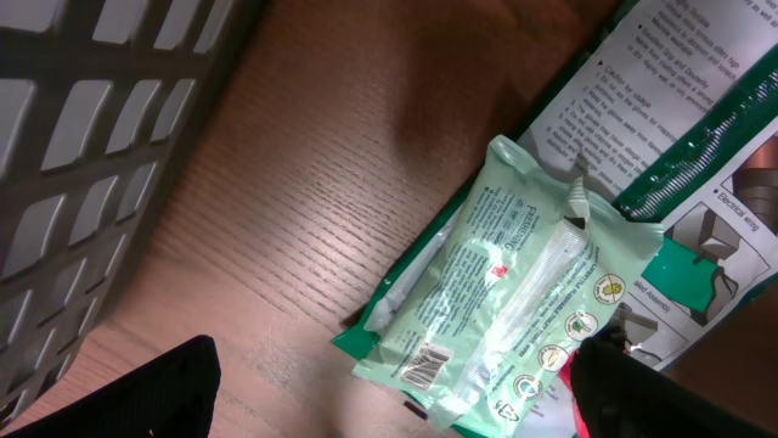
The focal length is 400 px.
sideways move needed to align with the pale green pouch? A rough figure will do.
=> right 53 mm
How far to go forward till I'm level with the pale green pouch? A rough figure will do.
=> around 65 mm
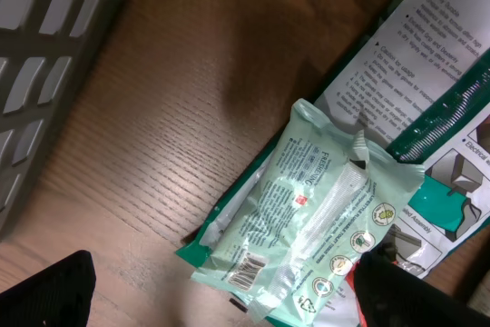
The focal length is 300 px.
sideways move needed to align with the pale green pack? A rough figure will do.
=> right 60 mm
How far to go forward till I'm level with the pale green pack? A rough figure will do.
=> around 65 mm
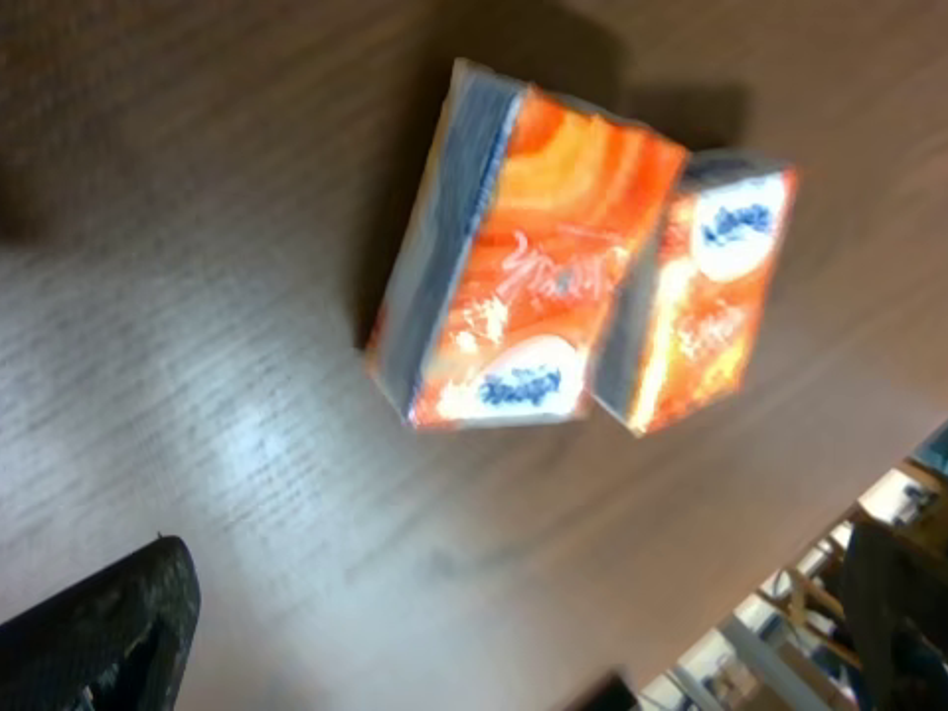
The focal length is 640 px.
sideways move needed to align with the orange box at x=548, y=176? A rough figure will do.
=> right 8 mm
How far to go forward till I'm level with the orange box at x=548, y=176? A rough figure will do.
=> around 58 mm
